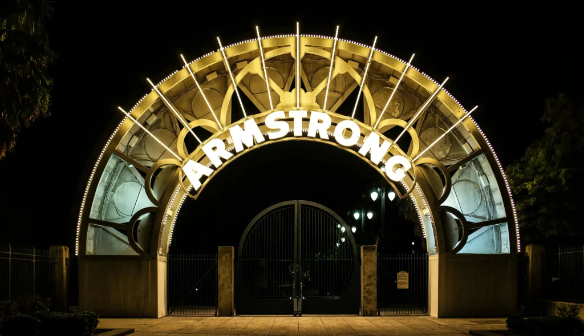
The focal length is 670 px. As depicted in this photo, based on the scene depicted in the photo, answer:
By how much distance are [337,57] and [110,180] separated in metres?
8.60

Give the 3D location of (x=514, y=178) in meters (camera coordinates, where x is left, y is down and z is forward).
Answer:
(-8.71, 0.43, 26.39)

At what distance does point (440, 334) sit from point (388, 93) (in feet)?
28.6

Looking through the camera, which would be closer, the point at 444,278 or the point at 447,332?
the point at 447,332

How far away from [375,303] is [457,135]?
6402 millimetres

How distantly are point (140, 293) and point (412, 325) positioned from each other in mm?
8755

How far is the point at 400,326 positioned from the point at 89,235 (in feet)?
34.2

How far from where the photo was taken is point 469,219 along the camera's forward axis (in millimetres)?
22766

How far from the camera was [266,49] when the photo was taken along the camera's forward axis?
22.4m

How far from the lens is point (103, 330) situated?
17.7 m

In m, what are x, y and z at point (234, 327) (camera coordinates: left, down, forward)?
(1.66, 4.60, 19.44)

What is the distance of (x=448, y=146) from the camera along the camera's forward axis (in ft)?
75.7

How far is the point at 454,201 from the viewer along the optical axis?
22953mm

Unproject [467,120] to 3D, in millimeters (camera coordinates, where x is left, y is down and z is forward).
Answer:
(-5772, -1577, 22141)

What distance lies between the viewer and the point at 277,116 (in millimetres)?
21953

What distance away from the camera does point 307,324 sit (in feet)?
66.8

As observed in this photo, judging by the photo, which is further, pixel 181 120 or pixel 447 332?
pixel 181 120

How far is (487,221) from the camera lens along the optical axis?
22000 mm

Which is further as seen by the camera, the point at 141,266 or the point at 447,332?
the point at 141,266

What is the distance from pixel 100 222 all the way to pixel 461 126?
12399mm

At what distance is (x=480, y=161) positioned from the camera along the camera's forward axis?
2250 cm
